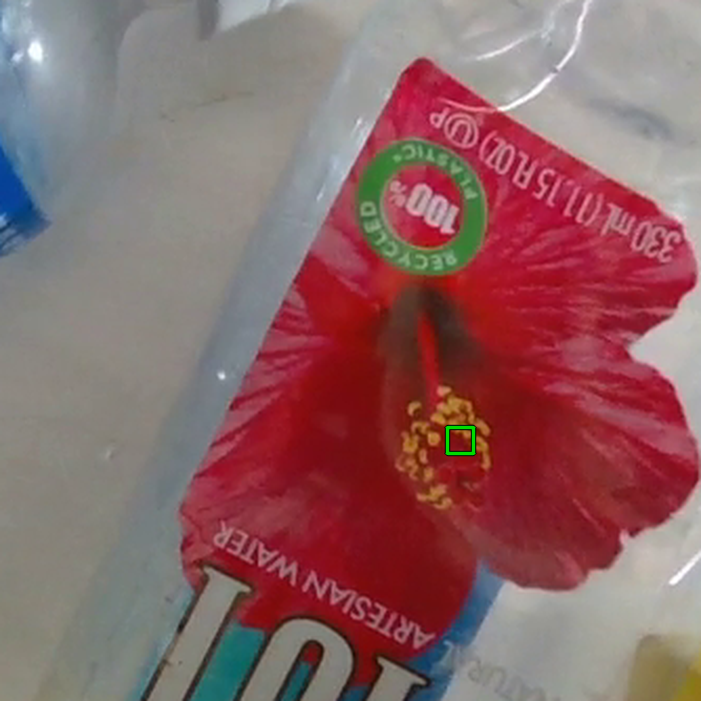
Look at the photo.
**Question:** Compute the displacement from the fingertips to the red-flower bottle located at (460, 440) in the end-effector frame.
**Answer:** right: 1.3 cm, then up: 3.5 cm, then back: 0.5 cm

